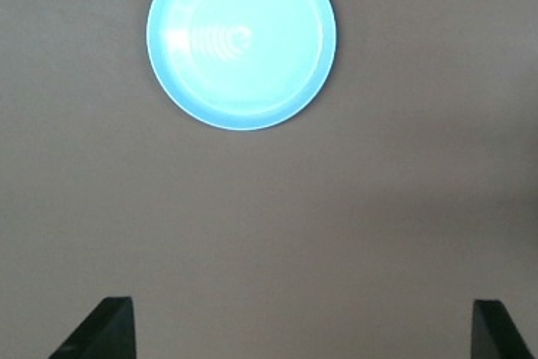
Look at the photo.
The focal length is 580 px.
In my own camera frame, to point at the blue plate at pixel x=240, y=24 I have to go up.
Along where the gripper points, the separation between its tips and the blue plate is 42.2cm.
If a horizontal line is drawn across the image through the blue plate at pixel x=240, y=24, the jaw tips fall below it.
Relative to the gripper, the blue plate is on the left.
